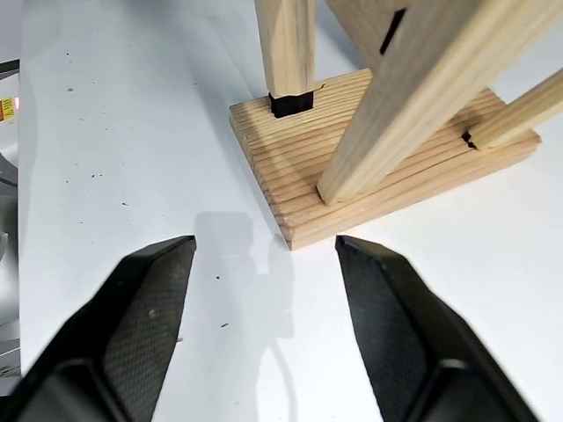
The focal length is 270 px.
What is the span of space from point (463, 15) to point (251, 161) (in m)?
0.171

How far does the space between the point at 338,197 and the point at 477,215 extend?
5.21 inches

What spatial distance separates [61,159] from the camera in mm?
223

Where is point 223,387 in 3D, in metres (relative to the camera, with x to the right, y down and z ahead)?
(-0.032, 0.098, 0.163)

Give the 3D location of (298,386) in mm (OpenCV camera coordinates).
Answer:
(14, 99, 165)

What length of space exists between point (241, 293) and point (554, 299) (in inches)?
8.88

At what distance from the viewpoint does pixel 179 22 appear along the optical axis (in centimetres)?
31.5

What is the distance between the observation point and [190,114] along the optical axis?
9.91 inches

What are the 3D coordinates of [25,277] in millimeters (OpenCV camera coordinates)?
(-173, 36, 183)

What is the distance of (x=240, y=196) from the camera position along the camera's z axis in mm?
217

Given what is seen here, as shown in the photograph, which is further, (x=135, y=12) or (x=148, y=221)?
(x=135, y=12)

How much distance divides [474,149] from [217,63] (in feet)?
0.851

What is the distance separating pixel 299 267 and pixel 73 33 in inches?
14.16

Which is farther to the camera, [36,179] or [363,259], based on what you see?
[36,179]

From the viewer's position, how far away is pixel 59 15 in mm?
309

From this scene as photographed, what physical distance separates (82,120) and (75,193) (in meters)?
0.078

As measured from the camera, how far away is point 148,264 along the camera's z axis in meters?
0.071

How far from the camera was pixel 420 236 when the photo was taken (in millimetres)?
210

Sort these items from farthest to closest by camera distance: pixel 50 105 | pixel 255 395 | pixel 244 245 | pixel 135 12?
pixel 135 12 → pixel 50 105 → pixel 244 245 → pixel 255 395

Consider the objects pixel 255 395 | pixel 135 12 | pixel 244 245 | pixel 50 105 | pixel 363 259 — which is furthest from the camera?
pixel 135 12

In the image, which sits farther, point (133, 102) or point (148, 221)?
point (133, 102)

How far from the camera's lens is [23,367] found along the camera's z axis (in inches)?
6.35

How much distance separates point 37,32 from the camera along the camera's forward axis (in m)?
0.293
